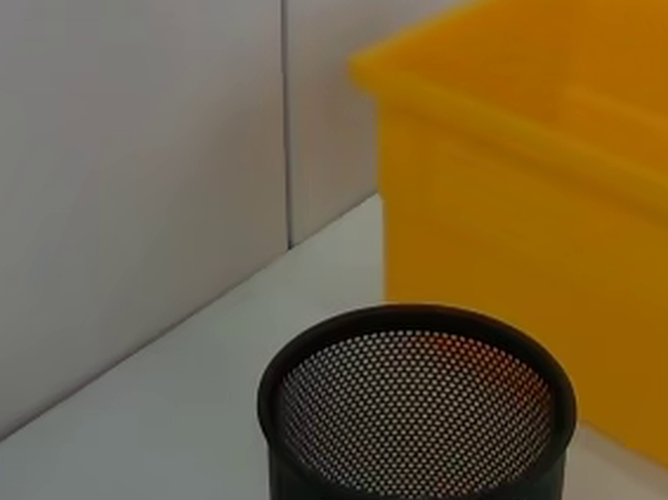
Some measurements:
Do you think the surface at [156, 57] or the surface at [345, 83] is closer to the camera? the surface at [156, 57]
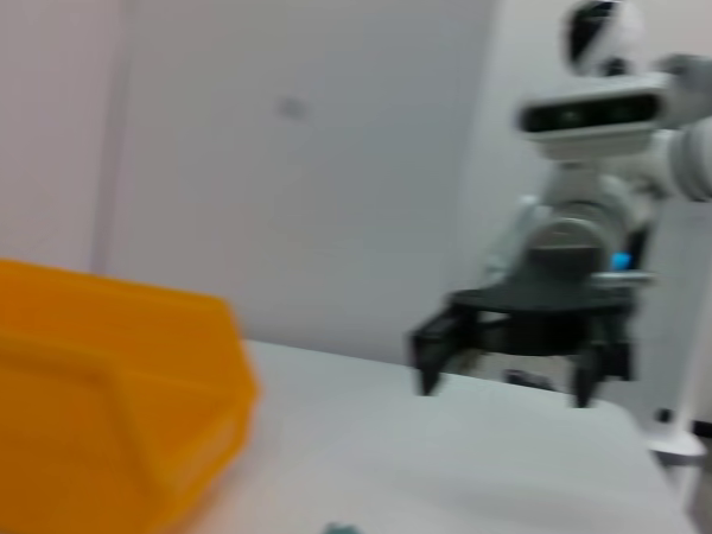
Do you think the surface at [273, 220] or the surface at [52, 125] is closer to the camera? the surface at [52, 125]
